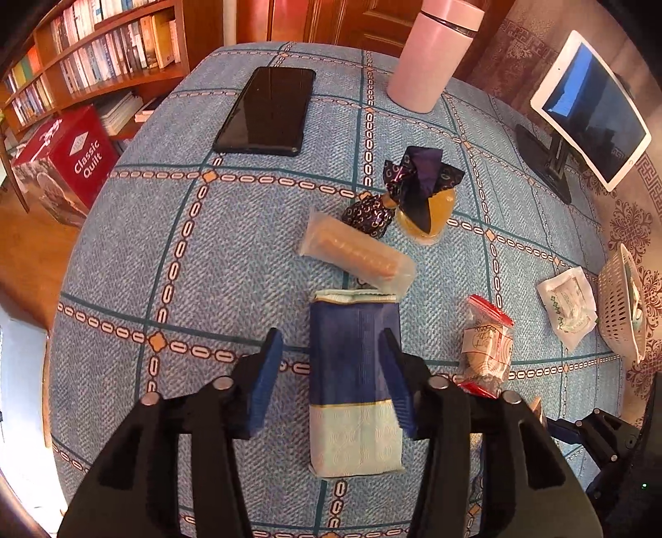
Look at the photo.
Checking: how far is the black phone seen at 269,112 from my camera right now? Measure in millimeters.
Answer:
Maybe 202mm.
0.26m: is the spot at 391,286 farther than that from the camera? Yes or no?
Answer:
no
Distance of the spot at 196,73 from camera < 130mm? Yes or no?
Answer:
no
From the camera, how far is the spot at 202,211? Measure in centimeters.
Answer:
It's 16.5cm away.
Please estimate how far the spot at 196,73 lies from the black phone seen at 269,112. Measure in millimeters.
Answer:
Best guess: 173mm.
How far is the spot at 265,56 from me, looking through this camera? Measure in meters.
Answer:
About 0.258m from the camera.
